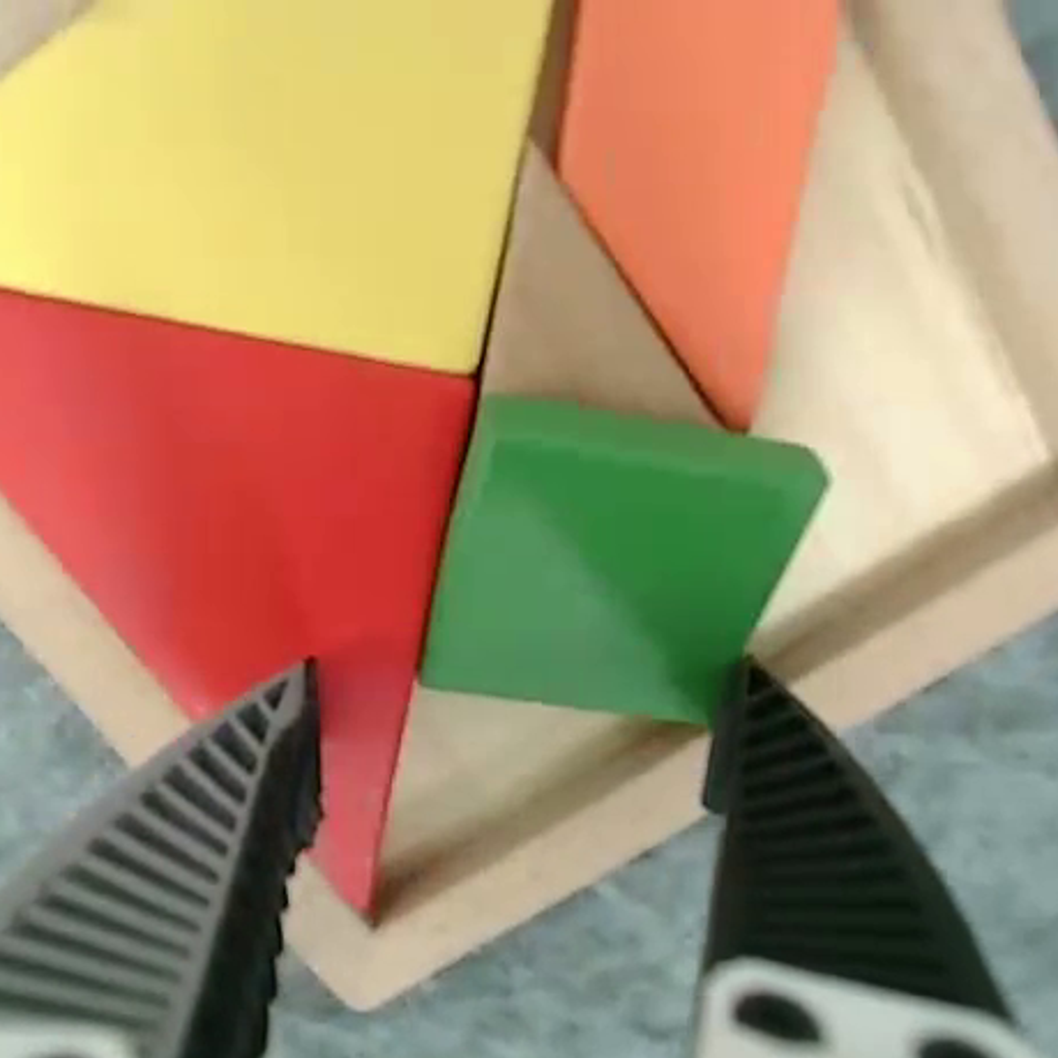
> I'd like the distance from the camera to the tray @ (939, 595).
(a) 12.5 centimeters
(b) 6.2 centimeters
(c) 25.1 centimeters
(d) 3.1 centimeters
a
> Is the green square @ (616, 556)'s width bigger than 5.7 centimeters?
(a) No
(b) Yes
a
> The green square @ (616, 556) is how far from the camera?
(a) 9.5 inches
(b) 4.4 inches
b
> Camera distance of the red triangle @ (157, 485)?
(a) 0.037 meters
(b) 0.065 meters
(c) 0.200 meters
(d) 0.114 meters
d
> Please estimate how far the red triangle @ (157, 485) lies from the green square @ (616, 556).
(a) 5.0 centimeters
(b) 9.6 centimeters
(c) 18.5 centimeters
a
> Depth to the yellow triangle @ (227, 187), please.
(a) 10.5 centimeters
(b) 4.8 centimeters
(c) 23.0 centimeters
a
